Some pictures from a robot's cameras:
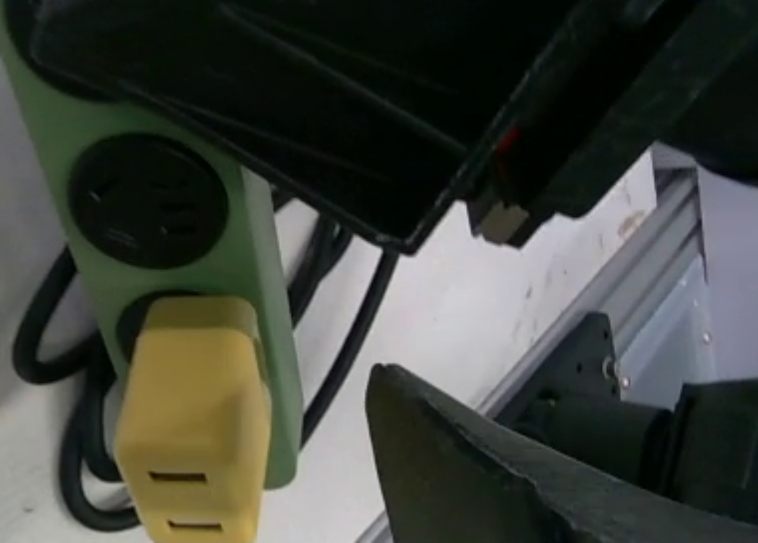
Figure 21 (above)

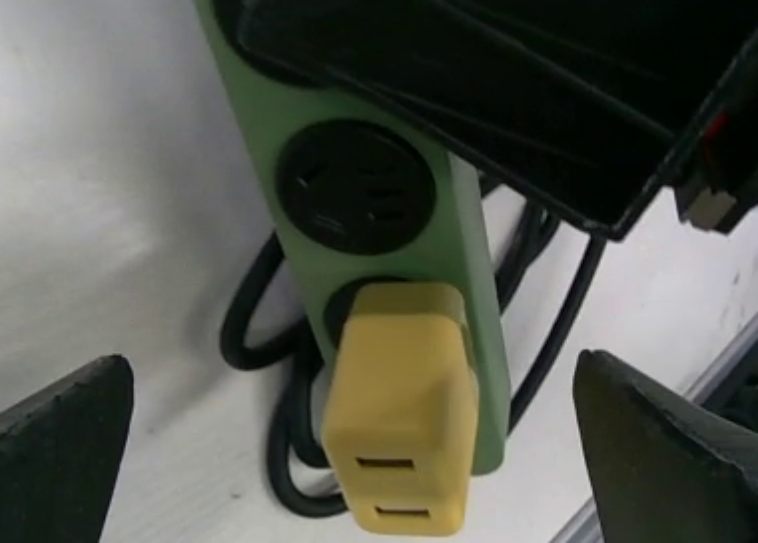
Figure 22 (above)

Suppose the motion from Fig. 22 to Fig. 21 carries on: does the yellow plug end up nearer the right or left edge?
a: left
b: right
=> a
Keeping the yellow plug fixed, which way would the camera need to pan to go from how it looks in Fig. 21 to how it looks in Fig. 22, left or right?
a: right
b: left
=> b
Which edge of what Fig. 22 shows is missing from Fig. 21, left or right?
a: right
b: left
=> b
